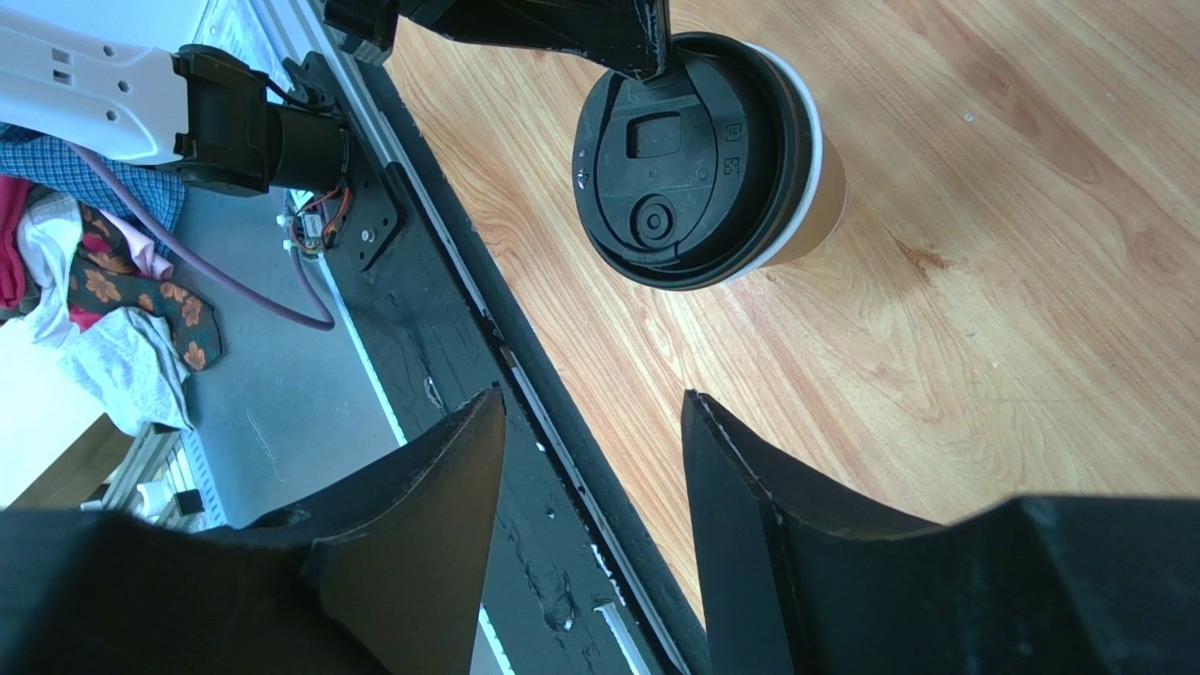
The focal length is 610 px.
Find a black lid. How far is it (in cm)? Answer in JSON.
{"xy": [694, 143], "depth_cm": 20.2}
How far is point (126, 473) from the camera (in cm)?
78.9
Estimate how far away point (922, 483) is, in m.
0.27
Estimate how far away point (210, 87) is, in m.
0.38
